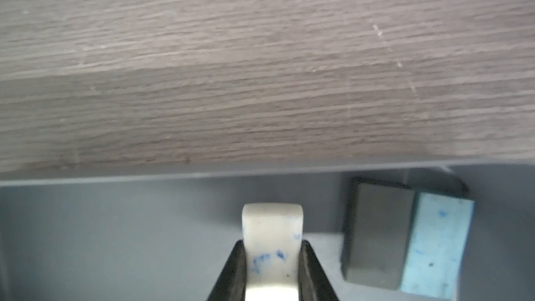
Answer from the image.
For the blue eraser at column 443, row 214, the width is 2.4 centimetres.
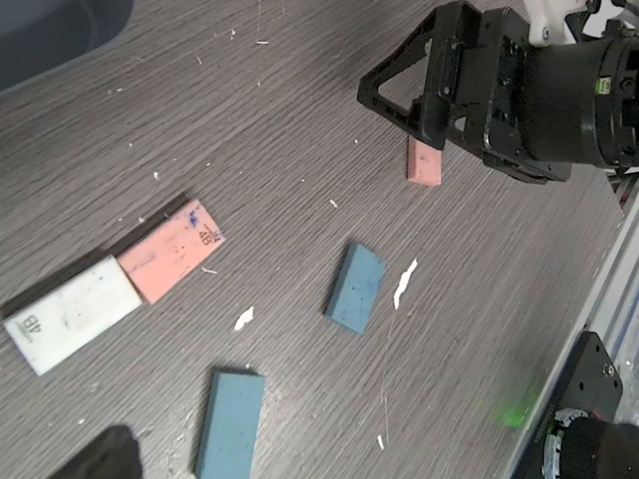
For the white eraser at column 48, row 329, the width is 2.4 centimetres.
